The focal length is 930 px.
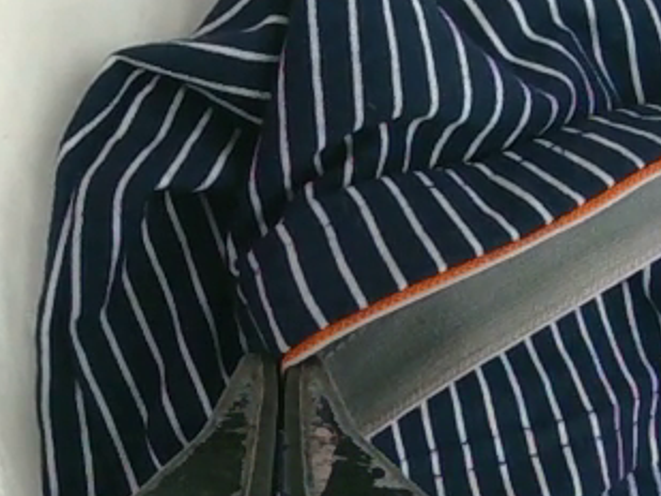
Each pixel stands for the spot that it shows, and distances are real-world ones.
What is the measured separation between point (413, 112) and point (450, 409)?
5.5cm

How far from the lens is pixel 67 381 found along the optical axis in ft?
0.510

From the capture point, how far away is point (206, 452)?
4.01 inches

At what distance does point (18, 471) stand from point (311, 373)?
61mm

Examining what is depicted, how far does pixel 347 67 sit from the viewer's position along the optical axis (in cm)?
15.3

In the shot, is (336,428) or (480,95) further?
(480,95)

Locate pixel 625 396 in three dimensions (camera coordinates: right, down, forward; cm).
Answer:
(5.8, 2.9, 18.3)

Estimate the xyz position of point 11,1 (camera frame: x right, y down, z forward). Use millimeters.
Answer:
(-57, -44, 164)

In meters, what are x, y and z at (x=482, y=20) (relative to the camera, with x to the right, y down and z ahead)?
(0.029, -0.044, 0.180)

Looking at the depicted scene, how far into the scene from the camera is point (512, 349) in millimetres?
176

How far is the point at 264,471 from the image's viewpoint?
9.7cm

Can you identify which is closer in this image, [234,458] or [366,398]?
[234,458]

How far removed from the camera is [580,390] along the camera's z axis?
18.0 centimetres

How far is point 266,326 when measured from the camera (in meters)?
0.145

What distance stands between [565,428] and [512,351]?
0.062ft

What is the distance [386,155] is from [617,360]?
66 mm

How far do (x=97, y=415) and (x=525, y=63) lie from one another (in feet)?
0.338

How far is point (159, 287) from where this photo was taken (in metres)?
0.159

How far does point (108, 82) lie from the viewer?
0.526 feet

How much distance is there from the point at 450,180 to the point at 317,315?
0.114ft
